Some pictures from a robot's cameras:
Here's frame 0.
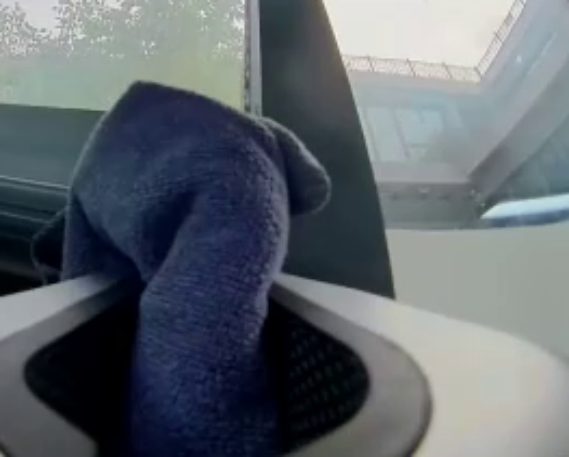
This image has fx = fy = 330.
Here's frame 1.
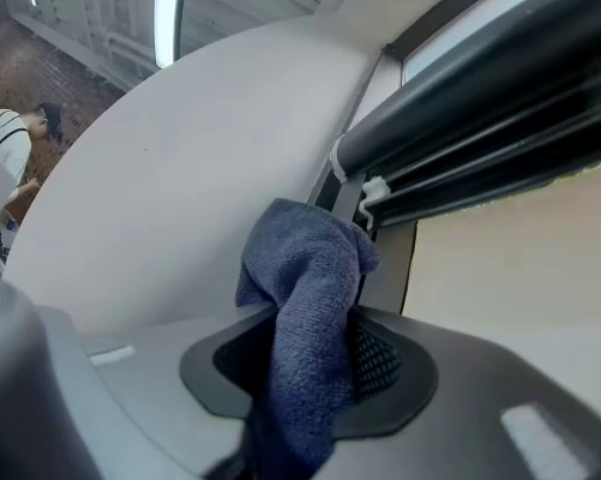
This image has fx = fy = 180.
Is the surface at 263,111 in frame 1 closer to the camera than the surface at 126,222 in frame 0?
No

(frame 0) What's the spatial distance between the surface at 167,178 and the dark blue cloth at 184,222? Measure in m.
About 0.013 m

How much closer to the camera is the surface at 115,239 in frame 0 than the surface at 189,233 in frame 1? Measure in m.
0.079 m

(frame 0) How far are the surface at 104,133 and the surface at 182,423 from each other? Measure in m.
About 0.086 m

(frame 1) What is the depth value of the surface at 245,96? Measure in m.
About 0.205 m

